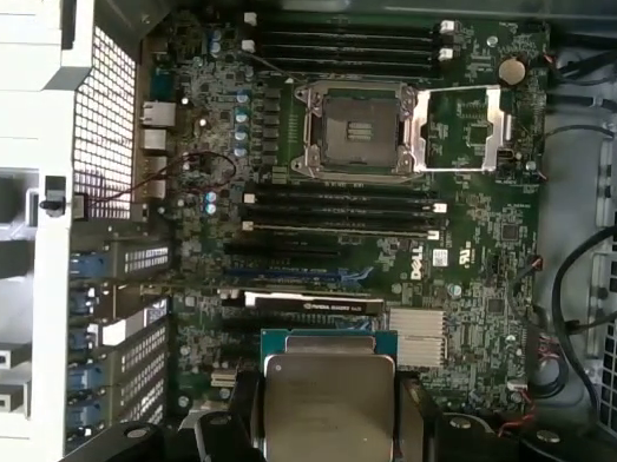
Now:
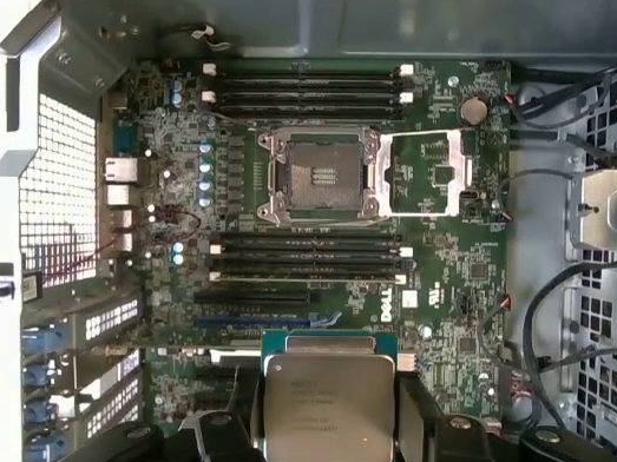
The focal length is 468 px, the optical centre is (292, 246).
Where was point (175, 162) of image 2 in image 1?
[210, 111]
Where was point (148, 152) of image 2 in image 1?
[184, 100]
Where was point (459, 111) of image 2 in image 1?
[497, 71]
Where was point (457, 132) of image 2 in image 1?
[496, 87]
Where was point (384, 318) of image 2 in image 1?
[413, 276]
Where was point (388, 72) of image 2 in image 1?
[428, 29]
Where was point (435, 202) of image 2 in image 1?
[470, 161]
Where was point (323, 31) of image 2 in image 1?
out of view
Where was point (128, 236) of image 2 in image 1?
[161, 182]
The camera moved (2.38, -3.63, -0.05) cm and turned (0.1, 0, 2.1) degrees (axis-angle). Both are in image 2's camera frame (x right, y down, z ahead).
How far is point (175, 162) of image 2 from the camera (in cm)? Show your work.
Match in image 1: (210, 111)
Lens distortion: small
Corrected for the turn = (210, 111) rotated by (-0.1, 0, -2.1) degrees = (205, 115)
Parallax in y = 115 - 162 = -47 px
Pixels from centre = 115 - 246 = -131 px
Depth = (focal length · move down - pixels from centre · move ahead) / parallax = (468 · (-3.63) - (-131) · (-0.05)) / (-47) = (-1698.84 - 6.55) / (-47) = -1705.39 / (-47) = 36.3 cm
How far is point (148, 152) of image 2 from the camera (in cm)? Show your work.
Match in image 1: (184, 100)
Lens distortion: small
Corrected for the turn = (184, 100) rotated by (-0.1, 0, -2.1) degrees = (179, 105)
Parallax in y = 105 - 152 = -47 px
Pixels from centre = 105 - 246 = -141 px
Depth = (focal length · move down - pixels from centre · move ahead) / parallax = (468 · (-3.63) - (-141) · (-0.05)) / (-47) = (-1698.84 - 7.05) / (-47) = -1705.89 / (-47) = 36.3 cm
